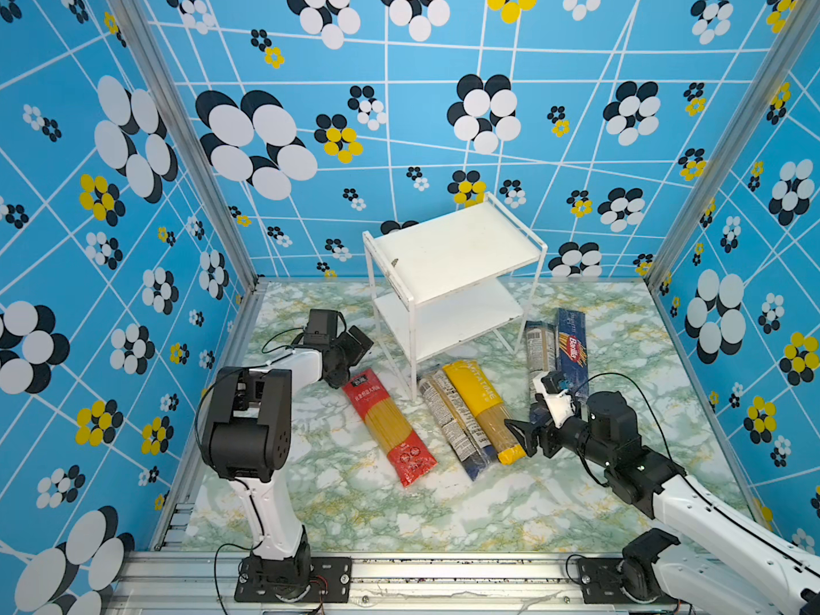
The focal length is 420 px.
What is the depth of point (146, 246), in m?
0.798
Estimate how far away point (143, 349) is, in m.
0.821
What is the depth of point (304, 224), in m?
1.123
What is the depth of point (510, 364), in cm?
104.6
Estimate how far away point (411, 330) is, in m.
0.768
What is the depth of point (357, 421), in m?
0.948
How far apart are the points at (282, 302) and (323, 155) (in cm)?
42.4
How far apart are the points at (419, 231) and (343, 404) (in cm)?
43.7
